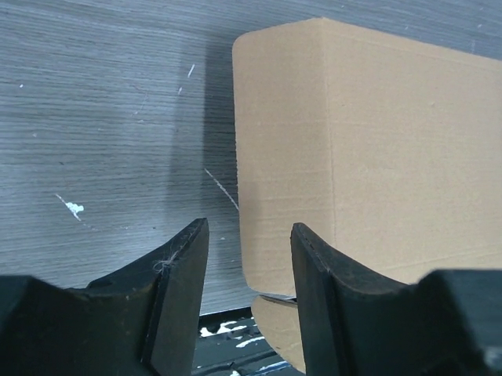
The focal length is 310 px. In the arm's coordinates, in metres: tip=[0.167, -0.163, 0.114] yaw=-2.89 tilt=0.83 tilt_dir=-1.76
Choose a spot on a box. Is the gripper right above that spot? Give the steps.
Box: pixel (369, 129)
Going straight down, the gripper lands at: (192, 192)
Offset right in the picture ≈ 0.096 m
Offset up in the picture ≈ 0.049 m
Picture right, in the arm's axes = (cos(yaw), sin(yaw)) = (cos(-2.89), sin(-2.89)) = (-0.969, -0.249)
Picture up, in the arm's axes = (-sin(yaw), cos(yaw)) = (0.249, -0.969)
Move = offset right × picture right + offset up × picture up = 0.096 × (-0.969, -0.249) + 0.049 × (0.249, -0.969) = (-0.081, -0.071) m
Target = tip + move = (0.167, -0.163) + (-0.081, -0.071) = (0.086, -0.234) m
Distance to move = √((-0.081)² + (-0.071)²) = 0.108 m
Lined up (within 0.02 m)? 0.108 ≥ 0.02, so no
